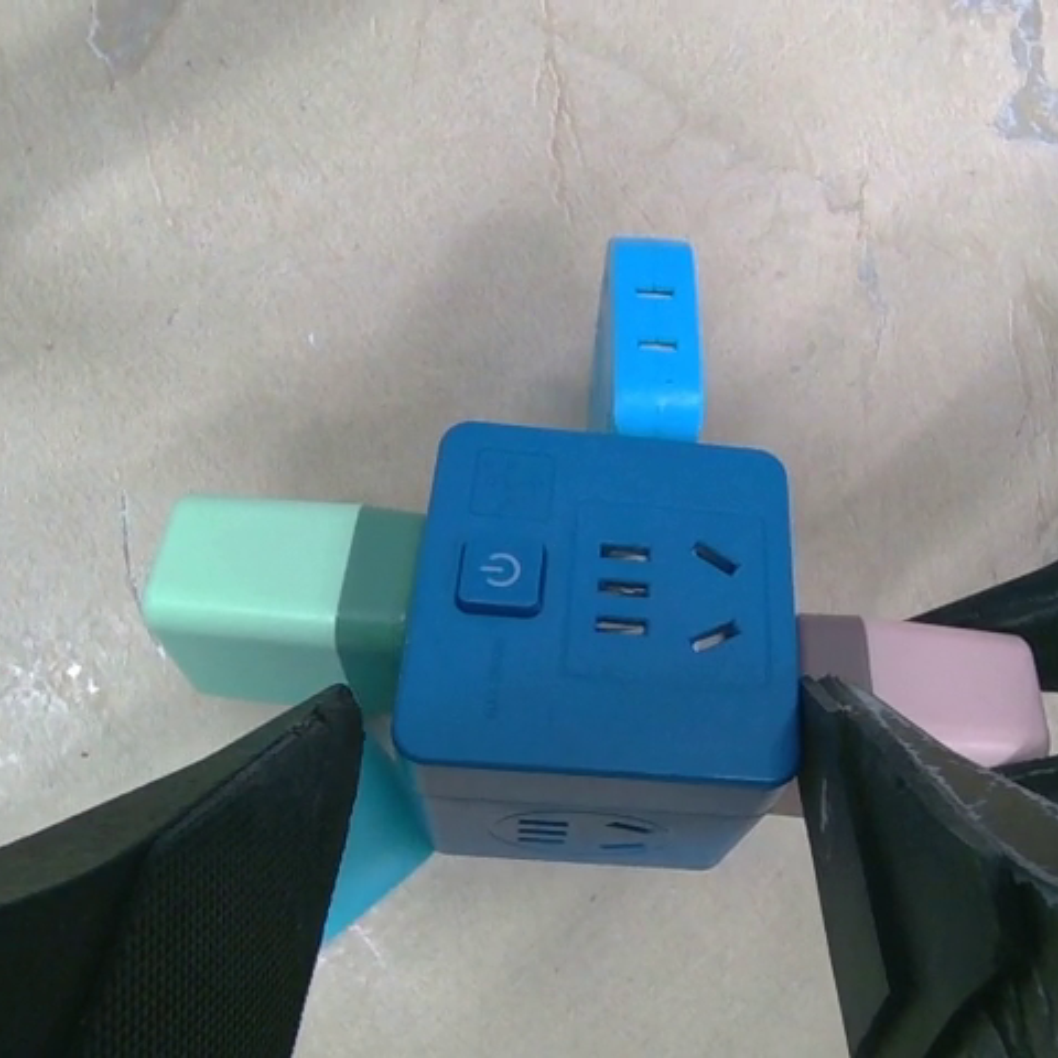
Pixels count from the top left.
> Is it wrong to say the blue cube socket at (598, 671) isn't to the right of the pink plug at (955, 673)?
no
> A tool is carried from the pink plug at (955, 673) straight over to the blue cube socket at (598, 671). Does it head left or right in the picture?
left
